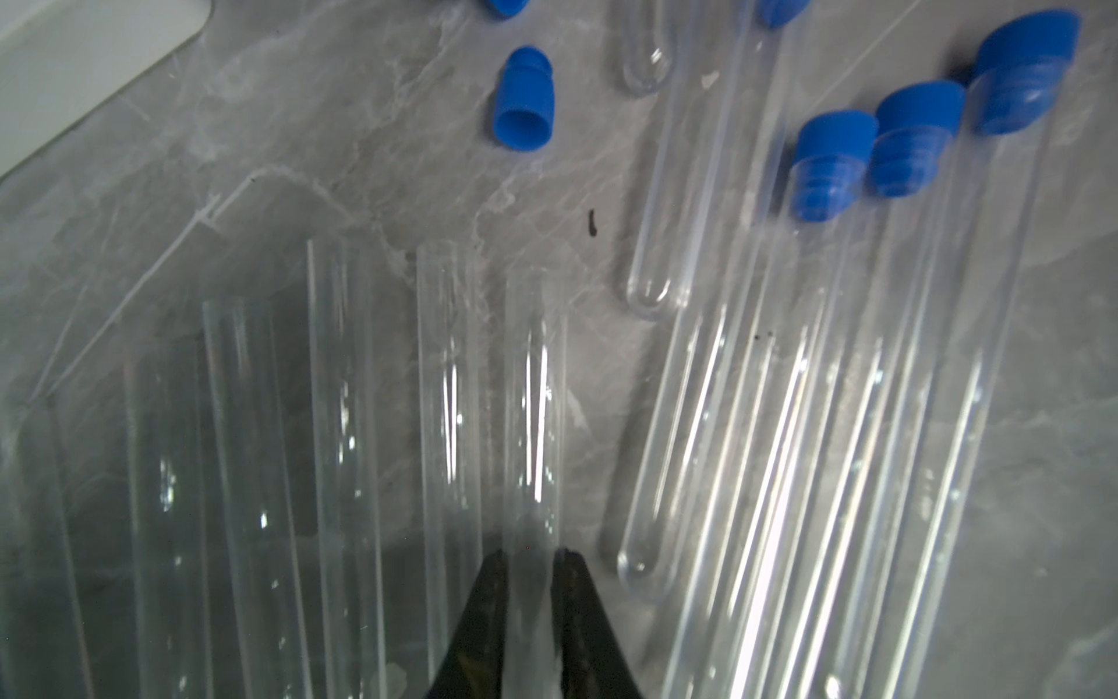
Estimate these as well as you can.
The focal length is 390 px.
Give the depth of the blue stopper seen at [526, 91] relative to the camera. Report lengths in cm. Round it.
Around 10cm
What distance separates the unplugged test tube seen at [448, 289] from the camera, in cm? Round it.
Around 11cm
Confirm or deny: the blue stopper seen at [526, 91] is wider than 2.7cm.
No
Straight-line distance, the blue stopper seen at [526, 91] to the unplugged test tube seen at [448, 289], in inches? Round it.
Around 2in
